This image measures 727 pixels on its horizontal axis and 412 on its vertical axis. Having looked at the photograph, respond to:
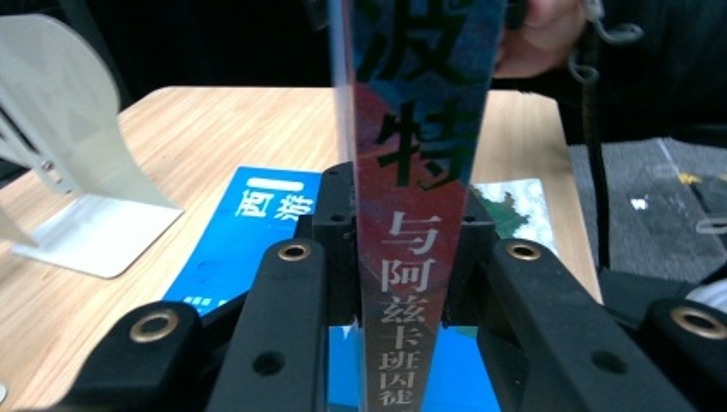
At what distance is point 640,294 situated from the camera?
341 millimetres

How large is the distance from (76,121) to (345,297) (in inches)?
13.31

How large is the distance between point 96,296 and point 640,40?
441 millimetres

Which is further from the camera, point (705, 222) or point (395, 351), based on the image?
point (705, 222)

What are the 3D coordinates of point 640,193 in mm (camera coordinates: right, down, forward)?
(944, -41, 1246)

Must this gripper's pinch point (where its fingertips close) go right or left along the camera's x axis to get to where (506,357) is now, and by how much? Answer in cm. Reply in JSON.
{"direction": "right", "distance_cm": 1.9}

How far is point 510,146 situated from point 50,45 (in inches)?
15.60

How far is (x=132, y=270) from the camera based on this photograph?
0.982ft

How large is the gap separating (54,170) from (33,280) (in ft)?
0.406

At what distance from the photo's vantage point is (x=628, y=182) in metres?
1.294

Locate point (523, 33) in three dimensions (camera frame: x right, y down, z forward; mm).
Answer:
(102, -108, 232)

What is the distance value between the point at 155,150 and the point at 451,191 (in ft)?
1.567

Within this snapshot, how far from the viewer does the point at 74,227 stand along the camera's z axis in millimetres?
346

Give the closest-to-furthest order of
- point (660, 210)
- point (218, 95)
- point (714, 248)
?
point (218, 95)
point (714, 248)
point (660, 210)

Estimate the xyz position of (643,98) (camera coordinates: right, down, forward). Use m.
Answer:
(0.230, -0.087, 0.300)

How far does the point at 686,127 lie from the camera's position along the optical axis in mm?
377

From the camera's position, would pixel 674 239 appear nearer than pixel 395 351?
No

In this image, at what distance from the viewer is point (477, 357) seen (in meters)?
0.209

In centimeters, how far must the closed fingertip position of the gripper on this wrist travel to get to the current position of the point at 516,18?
13.2

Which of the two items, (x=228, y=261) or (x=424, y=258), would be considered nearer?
(x=424, y=258)

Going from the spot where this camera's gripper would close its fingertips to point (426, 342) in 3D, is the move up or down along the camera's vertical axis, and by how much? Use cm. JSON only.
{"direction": "down", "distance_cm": 2.8}

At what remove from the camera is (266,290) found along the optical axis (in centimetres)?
6.5

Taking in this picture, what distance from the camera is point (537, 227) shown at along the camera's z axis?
0.240 metres

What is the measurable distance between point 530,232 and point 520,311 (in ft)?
0.638

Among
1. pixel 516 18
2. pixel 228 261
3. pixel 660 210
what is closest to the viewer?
pixel 516 18

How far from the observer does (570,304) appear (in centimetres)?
6.1

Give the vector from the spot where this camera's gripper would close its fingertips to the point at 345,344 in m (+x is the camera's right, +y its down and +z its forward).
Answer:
(-0.019, 0.068, 0.087)
